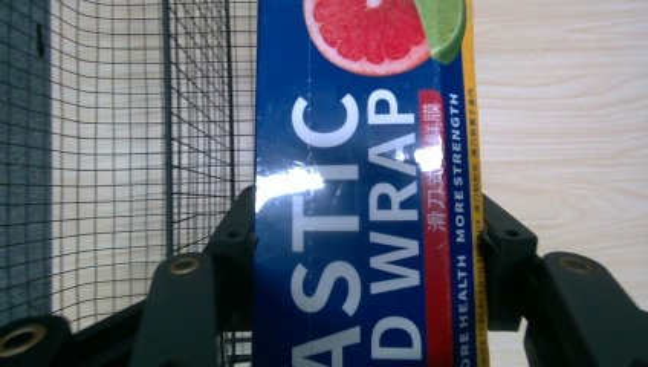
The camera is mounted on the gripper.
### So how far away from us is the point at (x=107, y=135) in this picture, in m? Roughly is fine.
The camera is 0.31 m from the point at (x=107, y=135).

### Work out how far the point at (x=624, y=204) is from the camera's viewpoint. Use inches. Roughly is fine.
Looks like 13 in.

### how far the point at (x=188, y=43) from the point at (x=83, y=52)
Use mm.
Just about 101 mm.

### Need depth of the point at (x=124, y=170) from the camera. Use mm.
Estimated at 312 mm.

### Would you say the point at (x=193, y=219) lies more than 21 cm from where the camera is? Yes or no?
Yes.

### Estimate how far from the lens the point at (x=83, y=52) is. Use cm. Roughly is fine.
It's about 31 cm away.

